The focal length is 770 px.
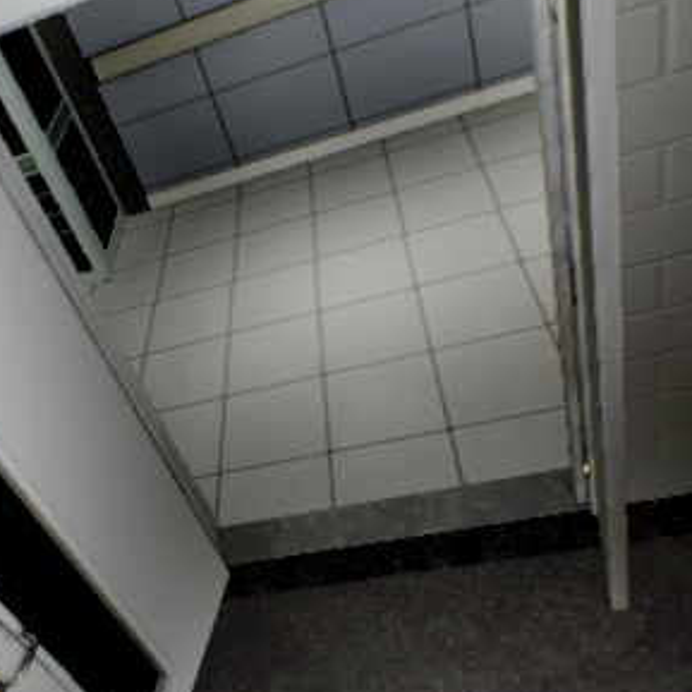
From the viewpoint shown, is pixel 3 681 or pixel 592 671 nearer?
pixel 3 681

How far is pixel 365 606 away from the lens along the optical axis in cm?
273

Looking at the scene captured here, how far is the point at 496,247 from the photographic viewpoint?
13.6 feet

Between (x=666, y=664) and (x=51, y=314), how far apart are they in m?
2.03

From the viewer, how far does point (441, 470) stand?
3.12 metres

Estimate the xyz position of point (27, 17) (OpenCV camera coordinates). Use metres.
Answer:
(-0.70, -0.72, 1.61)

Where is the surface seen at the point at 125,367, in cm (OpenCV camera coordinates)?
(-76, 8, 253)

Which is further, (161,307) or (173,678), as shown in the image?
(161,307)

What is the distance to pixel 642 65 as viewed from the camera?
6.13 ft

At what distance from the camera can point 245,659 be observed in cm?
265

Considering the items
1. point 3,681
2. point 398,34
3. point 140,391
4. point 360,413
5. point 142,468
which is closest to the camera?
point 3,681

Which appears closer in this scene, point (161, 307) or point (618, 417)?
point (618, 417)

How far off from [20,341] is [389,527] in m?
1.64

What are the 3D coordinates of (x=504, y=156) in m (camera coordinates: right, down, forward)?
(0.86, -1.08, 4.78)

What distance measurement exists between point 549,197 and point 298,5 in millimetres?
3224

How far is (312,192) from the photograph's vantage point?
5068mm

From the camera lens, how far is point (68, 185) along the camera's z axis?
458 cm

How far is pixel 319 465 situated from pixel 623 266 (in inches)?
60.2

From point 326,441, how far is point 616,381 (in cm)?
165

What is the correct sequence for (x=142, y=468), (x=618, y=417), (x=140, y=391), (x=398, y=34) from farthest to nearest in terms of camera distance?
(x=398, y=34) > (x=140, y=391) > (x=142, y=468) > (x=618, y=417)

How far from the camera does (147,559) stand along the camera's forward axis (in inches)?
93.1

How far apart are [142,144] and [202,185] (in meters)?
0.51

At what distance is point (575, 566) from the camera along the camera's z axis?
2703 mm
